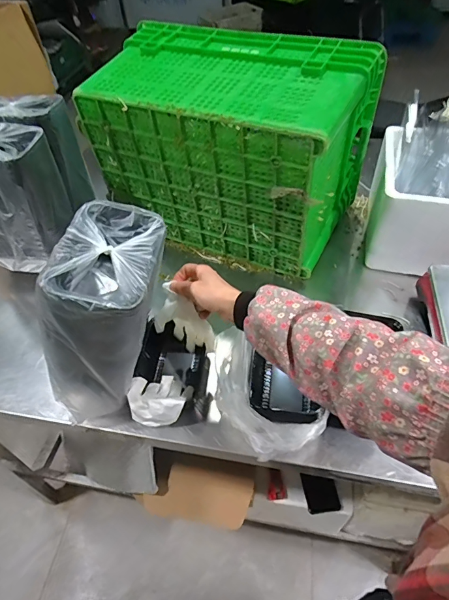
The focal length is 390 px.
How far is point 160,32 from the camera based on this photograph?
0.882 meters

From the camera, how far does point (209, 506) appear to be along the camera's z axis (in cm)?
90.5

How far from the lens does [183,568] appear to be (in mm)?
1195

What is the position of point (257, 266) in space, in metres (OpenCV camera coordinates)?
(0.079, -0.080, 0.932)

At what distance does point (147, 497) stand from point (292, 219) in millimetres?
703

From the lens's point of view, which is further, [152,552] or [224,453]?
[152,552]

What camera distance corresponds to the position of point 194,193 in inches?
33.62

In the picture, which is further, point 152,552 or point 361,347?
point 152,552

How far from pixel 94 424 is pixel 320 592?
964mm

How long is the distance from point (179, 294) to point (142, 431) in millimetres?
260

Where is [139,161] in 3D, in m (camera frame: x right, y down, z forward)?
(-0.184, -0.300, 0.846)

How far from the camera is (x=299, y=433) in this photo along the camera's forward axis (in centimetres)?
59.8

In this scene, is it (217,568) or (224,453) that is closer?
(224,453)

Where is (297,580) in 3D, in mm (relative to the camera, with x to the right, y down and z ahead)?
(221, 850, 1184)

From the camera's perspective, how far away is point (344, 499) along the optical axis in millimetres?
947

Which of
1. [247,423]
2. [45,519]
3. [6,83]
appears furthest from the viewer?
[45,519]

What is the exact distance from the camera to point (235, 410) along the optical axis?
0.623 metres

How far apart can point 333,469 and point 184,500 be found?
43.7 cm

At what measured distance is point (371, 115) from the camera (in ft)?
2.800

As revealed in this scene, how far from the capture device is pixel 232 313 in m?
0.540

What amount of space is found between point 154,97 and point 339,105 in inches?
13.07

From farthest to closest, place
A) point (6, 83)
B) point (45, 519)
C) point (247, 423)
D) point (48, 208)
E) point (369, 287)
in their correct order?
1. point (45, 519)
2. point (6, 83)
3. point (369, 287)
4. point (48, 208)
5. point (247, 423)

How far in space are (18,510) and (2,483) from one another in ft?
0.357
